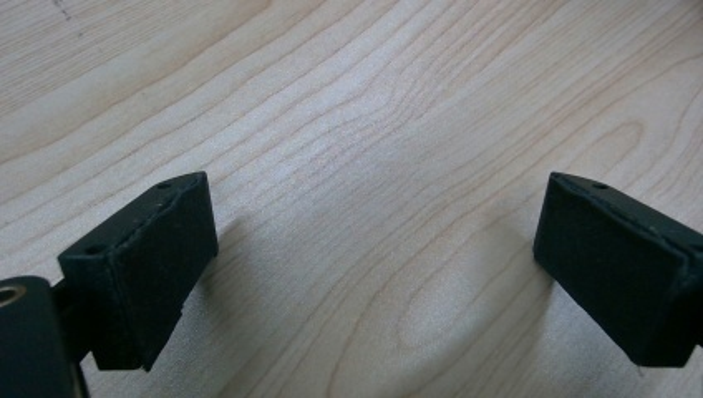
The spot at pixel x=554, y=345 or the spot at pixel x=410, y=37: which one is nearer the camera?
The spot at pixel x=554, y=345.
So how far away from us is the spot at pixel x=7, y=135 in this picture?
0.110 m.
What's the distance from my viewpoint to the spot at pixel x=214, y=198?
0.103 m.
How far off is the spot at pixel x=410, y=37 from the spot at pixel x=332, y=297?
0.094 m.
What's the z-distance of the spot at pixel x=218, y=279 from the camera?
0.095 m.
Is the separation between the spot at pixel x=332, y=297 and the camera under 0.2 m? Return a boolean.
True
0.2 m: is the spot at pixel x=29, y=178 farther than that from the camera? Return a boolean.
False
